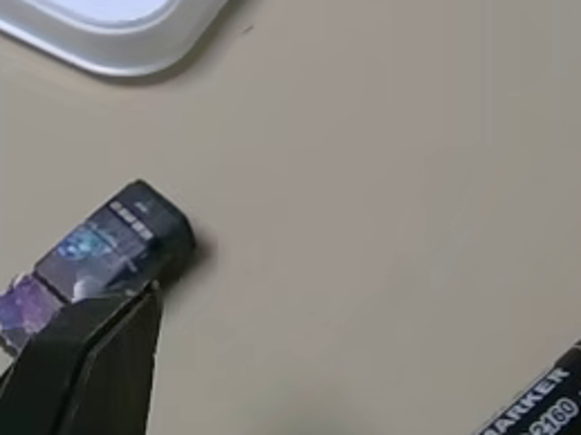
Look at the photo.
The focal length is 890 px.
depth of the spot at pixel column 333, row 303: 18.5 cm.
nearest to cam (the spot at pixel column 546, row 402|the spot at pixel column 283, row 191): The spot at pixel column 546, row 402.
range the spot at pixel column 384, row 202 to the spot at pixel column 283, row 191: 2.3 cm.
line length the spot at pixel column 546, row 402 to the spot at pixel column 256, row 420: 5.6 cm.
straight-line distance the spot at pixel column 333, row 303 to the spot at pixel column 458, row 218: 3.4 cm.
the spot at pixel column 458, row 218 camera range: 19.4 cm.
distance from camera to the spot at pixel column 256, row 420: 17.4 cm.
